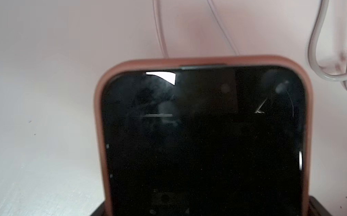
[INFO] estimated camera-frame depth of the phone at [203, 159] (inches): 3.2
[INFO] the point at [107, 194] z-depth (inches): 3.5
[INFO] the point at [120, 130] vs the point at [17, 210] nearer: point at [120, 130]
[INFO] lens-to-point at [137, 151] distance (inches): 3.3
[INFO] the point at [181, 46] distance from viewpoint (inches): 8.6
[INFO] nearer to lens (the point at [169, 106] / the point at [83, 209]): point at [169, 106]
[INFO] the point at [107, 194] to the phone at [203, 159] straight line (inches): 1.4
